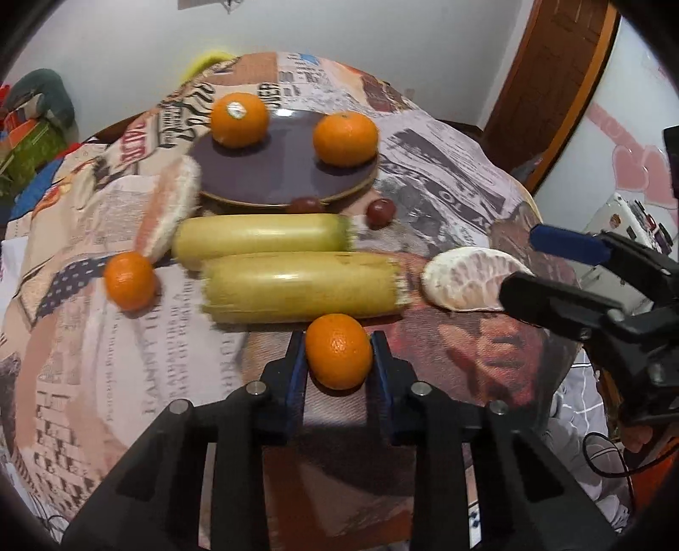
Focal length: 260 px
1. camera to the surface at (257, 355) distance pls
123 mm
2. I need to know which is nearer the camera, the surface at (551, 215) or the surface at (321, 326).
the surface at (321, 326)
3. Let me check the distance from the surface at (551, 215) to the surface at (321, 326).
1382 mm
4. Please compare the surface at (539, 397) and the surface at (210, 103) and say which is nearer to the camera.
the surface at (539, 397)
